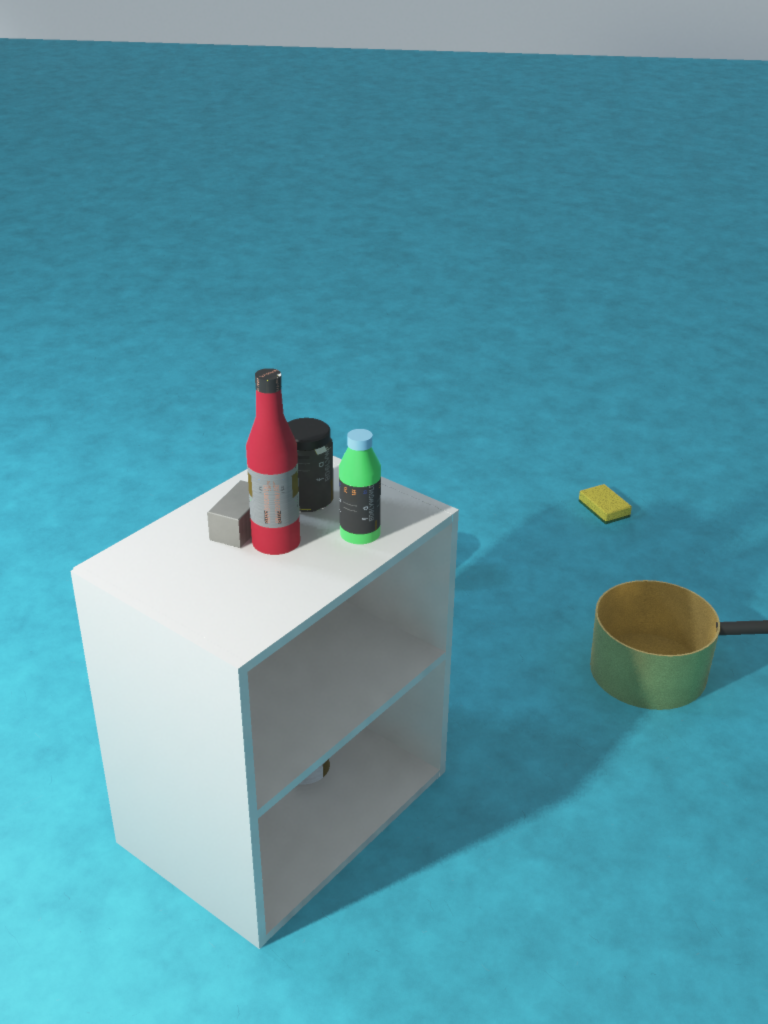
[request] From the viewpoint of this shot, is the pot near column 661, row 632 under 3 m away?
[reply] Yes
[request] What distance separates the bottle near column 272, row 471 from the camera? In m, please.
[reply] 1.38 m from the camera.
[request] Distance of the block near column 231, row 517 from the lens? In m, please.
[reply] Roughly 1.44 m from the viewpoint.
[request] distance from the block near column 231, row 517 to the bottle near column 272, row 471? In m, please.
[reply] They're about 0.10 m apart.
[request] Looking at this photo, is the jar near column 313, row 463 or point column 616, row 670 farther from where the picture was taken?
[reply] Point column 616, row 670 is further.
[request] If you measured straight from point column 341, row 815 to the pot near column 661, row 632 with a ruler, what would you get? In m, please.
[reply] Around 0.69 m.
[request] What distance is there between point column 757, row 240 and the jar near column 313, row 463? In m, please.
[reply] My estimate is 2.68 m.
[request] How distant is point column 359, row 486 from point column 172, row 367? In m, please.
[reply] Best guess: 1.62 m.
